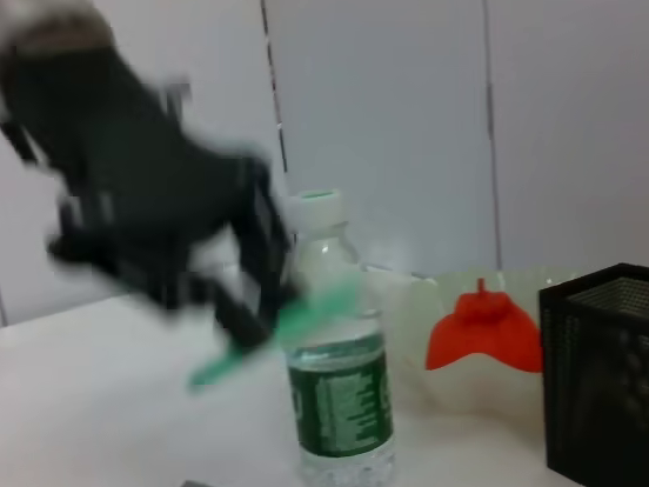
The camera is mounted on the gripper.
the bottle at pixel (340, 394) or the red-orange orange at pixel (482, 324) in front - The bottle.
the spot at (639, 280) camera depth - 424 millimeters.
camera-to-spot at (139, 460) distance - 506 millimeters.
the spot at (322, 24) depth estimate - 883 millimeters.
